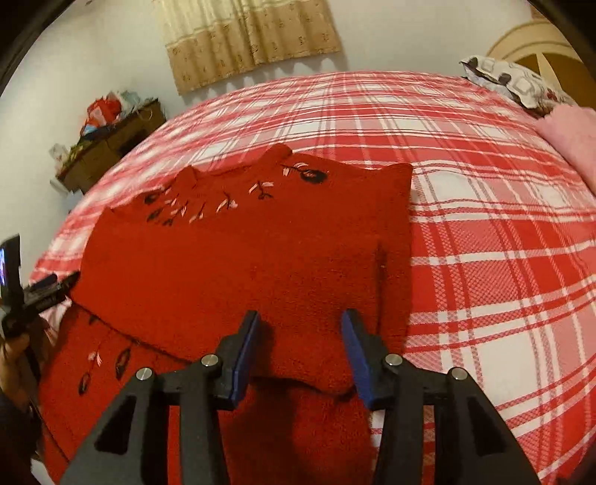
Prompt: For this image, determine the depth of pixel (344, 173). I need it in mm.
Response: approx. 199 mm

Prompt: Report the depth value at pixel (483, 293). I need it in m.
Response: approx. 0.113 m

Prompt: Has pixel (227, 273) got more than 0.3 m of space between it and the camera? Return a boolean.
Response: false

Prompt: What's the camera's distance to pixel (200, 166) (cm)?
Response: approx. 31.2 cm

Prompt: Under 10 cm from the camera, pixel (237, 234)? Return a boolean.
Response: false

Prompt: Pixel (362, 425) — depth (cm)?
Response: approx. 8.4 cm

